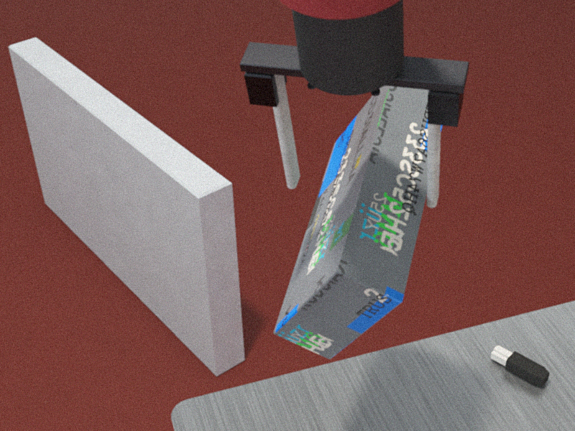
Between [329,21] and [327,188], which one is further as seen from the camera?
[327,188]

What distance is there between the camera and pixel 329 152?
2.328 meters

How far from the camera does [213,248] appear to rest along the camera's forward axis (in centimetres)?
150.3

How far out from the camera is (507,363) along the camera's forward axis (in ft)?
2.411

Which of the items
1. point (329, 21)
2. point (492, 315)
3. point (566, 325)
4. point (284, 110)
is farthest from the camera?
point (492, 315)

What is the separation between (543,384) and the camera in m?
0.722

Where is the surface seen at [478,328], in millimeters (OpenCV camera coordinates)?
(174, 103, 782)

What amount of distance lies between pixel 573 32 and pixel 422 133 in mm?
2577

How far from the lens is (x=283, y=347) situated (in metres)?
1.745

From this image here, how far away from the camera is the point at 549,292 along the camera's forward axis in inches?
73.23

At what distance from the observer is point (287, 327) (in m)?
0.531

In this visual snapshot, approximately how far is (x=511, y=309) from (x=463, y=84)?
146.0 centimetres

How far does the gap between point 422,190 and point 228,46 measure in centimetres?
242.7

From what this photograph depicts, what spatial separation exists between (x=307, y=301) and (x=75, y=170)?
1.460 metres

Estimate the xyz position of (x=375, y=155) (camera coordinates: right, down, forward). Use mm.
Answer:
(53, -36, 518)

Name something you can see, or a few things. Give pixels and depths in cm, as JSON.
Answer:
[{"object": "box", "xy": [361, 225], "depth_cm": 48.8}]

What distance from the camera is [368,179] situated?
19.96 inches

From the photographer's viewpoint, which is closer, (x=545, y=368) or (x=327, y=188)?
(x=327, y=188)
